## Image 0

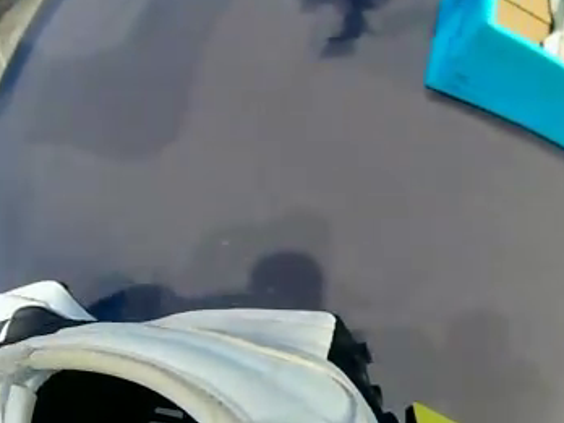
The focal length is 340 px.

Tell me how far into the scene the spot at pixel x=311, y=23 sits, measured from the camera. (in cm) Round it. 36
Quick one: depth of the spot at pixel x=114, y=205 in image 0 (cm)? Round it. 35
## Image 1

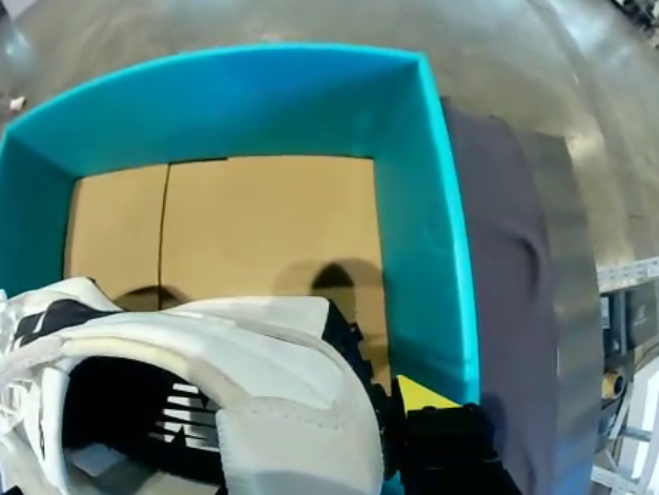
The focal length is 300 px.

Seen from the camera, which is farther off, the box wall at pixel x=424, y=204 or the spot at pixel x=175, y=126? spot at pixel x=175, y=126
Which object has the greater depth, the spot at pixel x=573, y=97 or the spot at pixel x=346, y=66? spot at pixel x=573, y=97
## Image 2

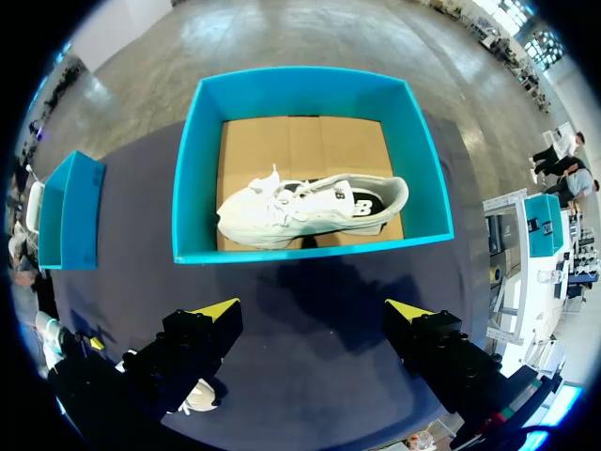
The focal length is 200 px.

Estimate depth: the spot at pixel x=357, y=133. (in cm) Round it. 38
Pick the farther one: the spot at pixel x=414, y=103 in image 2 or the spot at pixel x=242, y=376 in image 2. spot at pixel x=242, y=376 in image 2
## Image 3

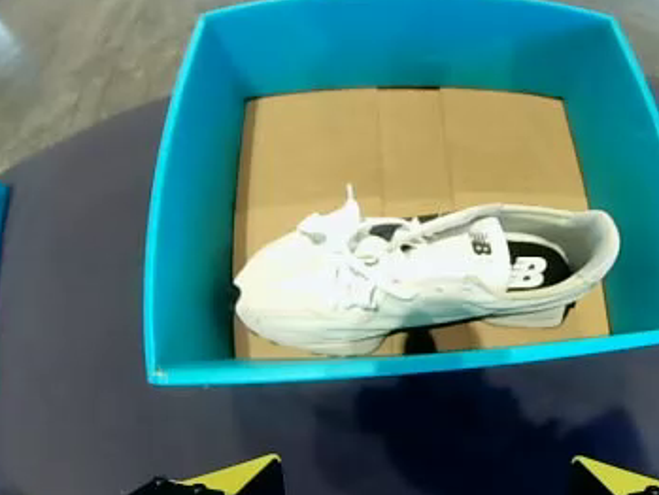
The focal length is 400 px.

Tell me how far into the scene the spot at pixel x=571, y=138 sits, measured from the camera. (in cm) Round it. 37
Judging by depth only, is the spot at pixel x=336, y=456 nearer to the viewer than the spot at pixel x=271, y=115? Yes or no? Yes.
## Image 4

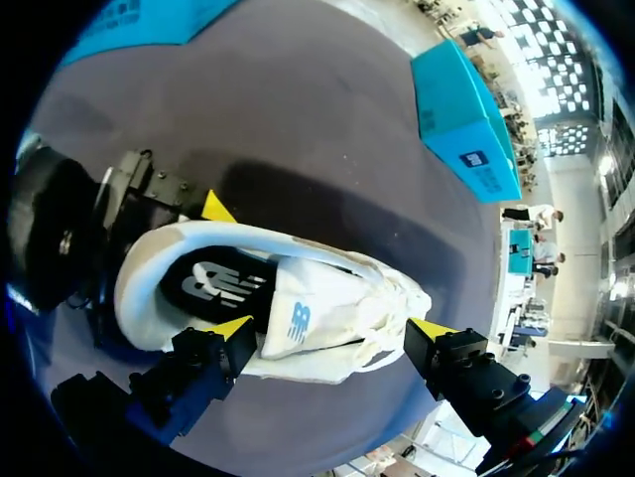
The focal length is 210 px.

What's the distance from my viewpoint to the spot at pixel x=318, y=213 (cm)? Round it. 22
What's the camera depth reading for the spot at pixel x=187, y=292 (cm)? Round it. 12
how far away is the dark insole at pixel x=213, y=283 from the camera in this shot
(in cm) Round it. 13
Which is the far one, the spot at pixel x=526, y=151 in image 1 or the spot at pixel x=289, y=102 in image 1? spot at pixel x=526, y=151 in image 1
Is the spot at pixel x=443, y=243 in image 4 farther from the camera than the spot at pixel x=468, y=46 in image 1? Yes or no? No.
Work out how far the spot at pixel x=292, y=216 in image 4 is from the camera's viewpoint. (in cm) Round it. 20
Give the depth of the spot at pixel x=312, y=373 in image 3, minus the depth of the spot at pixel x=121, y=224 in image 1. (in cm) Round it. -5
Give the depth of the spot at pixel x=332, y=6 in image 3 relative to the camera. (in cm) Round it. 30
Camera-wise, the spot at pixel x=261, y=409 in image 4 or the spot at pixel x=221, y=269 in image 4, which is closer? spot at pixel x=221, y=269 in image 4
